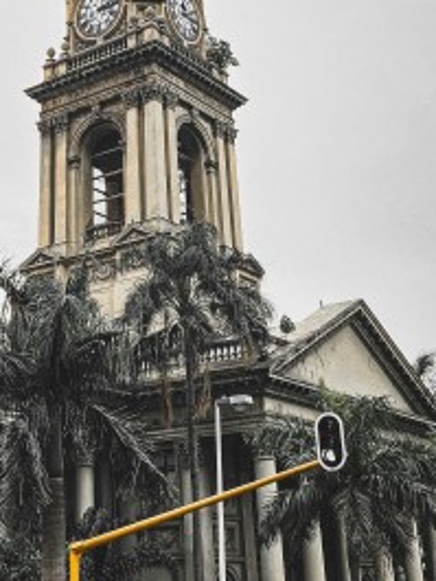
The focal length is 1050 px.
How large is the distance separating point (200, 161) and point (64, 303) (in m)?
33.4

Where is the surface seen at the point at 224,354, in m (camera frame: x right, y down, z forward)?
(0.21, 2.48, 42.63)

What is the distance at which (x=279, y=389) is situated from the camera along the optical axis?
138 feet

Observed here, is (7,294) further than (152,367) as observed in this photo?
No

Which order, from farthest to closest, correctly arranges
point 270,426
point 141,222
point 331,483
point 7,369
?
point 141,222 > point 270,426 > point 331,483 > point 7,369

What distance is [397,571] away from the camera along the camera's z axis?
169 feet

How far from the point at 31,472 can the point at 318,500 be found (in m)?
9.33

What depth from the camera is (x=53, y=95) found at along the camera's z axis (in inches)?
2173

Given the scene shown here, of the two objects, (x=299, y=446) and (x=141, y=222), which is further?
(x=141, y=222)

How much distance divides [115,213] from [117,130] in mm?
4519

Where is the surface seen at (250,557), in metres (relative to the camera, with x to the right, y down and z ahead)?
(1.15, 10.12, 42.12)

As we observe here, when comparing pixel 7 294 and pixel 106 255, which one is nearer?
pixel 7 294

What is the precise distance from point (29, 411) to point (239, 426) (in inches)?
753

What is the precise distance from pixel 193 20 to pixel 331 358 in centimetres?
2179

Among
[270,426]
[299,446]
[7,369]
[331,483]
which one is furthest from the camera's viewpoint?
[270,426]

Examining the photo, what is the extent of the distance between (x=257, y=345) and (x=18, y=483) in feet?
64.1

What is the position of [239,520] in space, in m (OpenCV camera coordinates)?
(0.76, 8.97, 43.13)

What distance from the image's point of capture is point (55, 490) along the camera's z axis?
74.3ft

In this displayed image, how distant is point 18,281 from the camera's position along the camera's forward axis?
23.8 meters

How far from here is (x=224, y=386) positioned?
41.6 metres

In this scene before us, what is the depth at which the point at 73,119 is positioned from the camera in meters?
54.5

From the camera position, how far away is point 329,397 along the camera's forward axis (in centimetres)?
3047

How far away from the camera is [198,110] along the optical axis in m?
54.5
